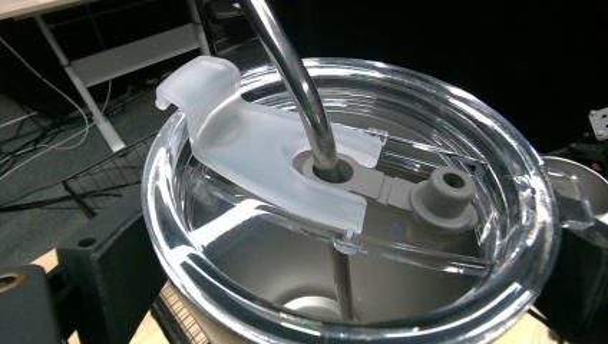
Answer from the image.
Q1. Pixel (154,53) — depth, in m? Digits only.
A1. 1.84

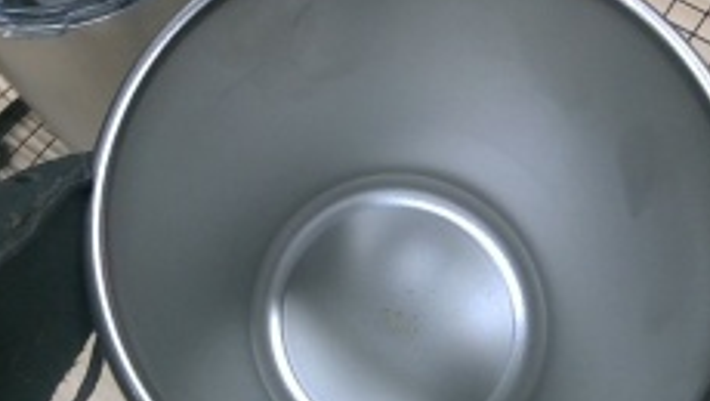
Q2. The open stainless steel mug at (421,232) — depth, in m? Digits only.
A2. 0.12

